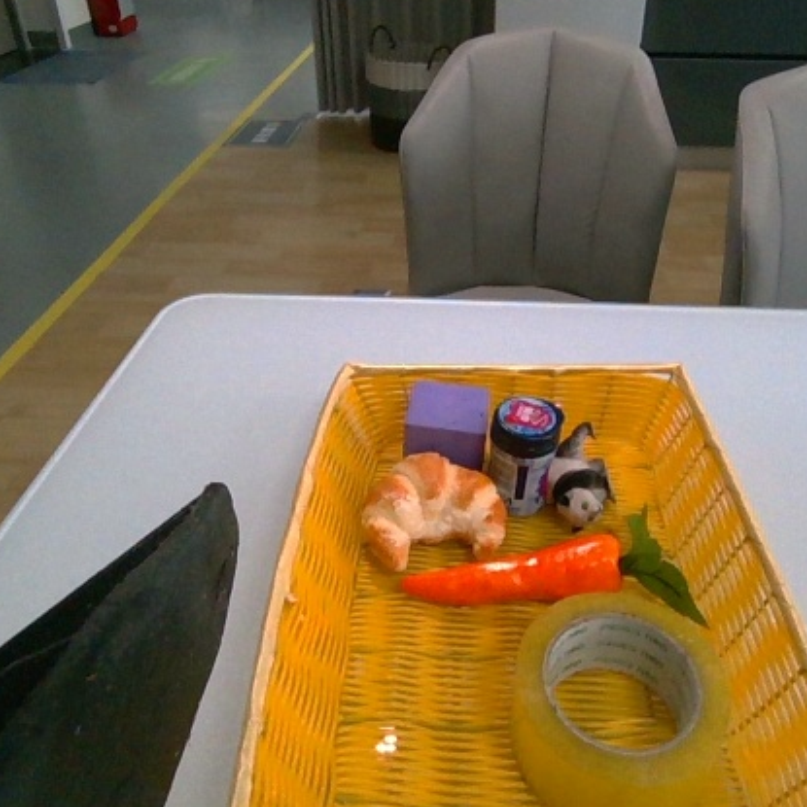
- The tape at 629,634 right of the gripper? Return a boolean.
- True
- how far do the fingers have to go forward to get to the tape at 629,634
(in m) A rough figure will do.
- Around 0.22 meters
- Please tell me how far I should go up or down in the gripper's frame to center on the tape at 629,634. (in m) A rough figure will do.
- Down by 0.28 meters
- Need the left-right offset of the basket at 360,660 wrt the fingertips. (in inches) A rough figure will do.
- Left by 3 inches
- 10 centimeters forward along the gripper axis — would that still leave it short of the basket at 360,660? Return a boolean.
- True
